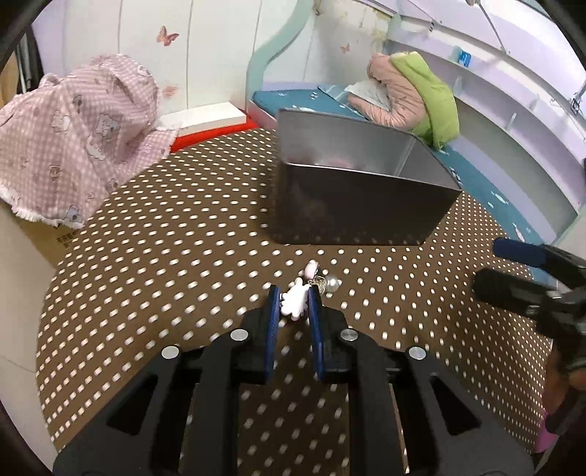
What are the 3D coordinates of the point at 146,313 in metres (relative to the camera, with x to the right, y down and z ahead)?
(-0.093, 0.049, 0.114)

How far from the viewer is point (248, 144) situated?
252 mm

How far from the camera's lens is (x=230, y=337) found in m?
0.08

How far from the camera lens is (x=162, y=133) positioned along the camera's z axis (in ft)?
2.82

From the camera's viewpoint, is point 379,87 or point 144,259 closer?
point 144,259

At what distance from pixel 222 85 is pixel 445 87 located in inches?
53.48

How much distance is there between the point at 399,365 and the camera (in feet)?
0.21

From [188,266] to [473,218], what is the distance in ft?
1.10

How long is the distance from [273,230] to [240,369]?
118 mm

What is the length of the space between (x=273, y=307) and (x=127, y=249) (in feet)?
0.42

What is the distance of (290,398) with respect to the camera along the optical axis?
9.9 cm

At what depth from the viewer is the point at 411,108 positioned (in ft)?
3.11

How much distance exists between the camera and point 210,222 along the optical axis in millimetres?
168

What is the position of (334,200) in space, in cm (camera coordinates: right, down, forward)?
(2.6, -2.2, 13.6)

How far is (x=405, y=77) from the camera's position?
0.91m

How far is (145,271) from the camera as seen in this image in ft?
0.43

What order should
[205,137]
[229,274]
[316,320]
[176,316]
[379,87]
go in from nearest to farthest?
[316,320] → [176,316] → [229,274] → [205,137] → [379,87]

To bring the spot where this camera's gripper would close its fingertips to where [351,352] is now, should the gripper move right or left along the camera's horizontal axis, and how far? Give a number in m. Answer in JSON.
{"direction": "right", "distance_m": 0.021}

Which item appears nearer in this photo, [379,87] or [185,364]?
[185,364]

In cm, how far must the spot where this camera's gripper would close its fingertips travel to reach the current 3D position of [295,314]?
1.2

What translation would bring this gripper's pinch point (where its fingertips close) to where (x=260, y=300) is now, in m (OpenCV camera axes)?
(-0.020, 0.005, 0.005)

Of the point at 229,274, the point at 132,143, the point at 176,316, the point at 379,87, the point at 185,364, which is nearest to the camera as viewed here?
the point at 185,364

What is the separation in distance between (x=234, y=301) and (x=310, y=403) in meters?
0.08

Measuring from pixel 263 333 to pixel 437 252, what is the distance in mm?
183

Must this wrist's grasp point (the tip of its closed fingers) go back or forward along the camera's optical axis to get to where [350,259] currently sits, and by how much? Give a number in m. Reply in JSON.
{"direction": "forward", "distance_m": 0.034}

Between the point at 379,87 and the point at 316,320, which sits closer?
the point at 316,320

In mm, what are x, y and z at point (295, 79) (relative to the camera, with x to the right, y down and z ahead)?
(12, -1074, 1271)
